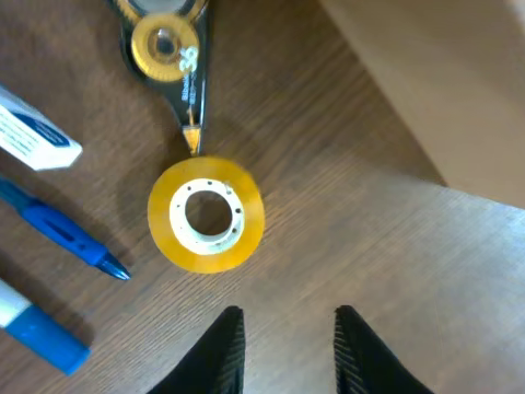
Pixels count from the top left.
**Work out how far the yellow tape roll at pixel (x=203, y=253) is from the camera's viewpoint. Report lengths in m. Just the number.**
0.169

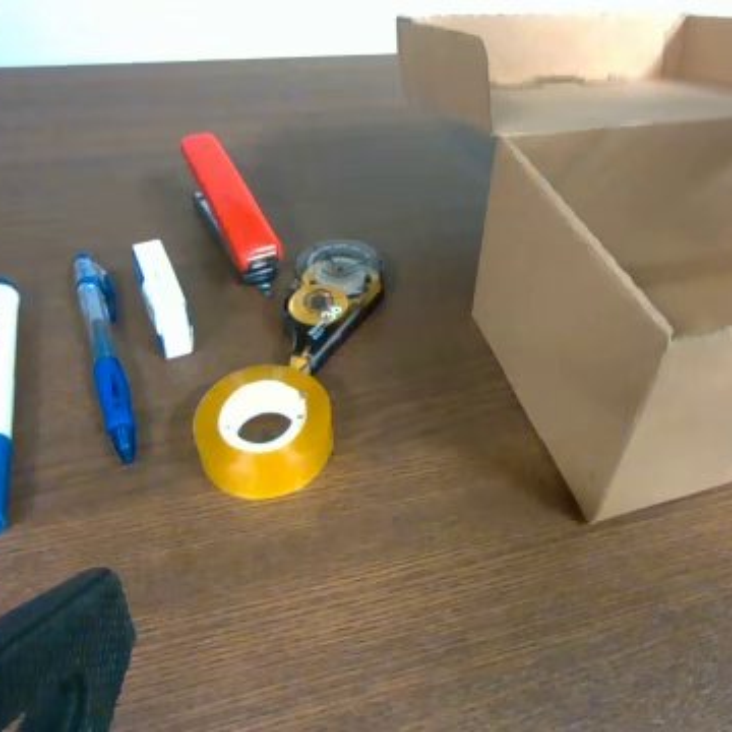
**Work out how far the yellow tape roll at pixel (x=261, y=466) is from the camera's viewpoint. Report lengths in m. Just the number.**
0.250

